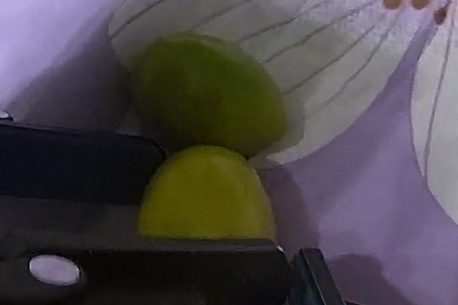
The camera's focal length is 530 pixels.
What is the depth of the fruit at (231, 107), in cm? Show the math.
Physical size ≈ 4.5 cm
Edge pixels: (144, 54), (281, 137)
Size in pixels = sqrt((281 - 144)^2 + (137 - 54)^2) = 160 px
Distance from the camera = focal length * physical size / size in pixels = 530 * 4.5 / 160 = 14.9 cm
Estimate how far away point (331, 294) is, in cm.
9.5
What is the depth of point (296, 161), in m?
0.15
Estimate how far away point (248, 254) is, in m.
0.09
